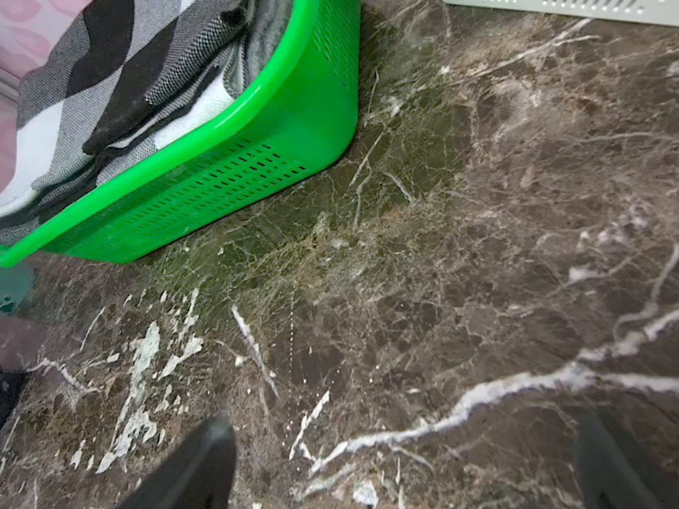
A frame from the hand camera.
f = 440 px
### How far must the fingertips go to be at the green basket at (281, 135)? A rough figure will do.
8 in

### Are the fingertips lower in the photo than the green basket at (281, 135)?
yes

